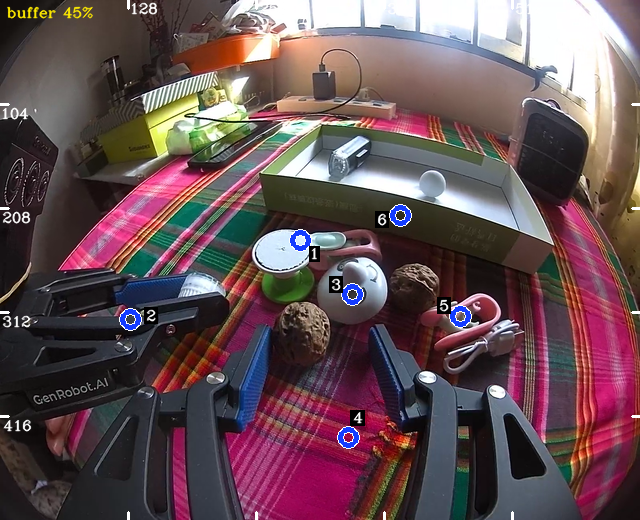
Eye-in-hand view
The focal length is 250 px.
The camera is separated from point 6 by 6.4 in.
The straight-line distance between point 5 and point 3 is 2.5 in.
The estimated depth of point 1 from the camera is 5.4 in.
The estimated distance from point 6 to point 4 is 5.5 in.
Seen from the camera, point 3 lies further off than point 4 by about 1.2 in.
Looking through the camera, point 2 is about 3.1 in away.
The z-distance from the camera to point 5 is 4.7 in.
